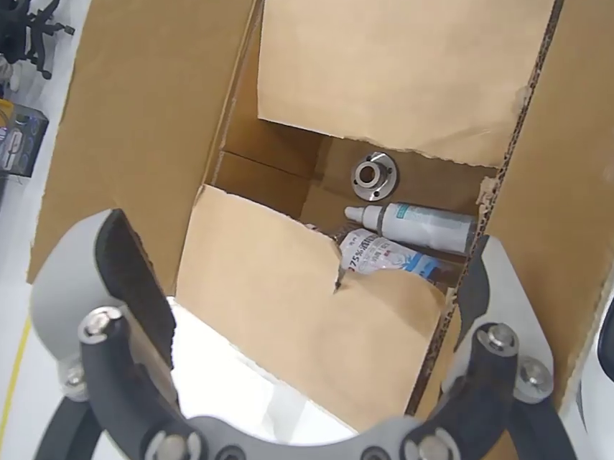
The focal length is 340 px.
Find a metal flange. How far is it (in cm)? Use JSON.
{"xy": [373, 178], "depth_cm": 37.6}
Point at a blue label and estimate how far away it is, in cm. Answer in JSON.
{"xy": [381, 257], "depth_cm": 31.4}
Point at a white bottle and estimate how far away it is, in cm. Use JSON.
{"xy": [426, 223], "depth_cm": 31.7}
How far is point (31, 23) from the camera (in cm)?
218.2
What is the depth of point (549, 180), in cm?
13.5
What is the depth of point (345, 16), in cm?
25.9
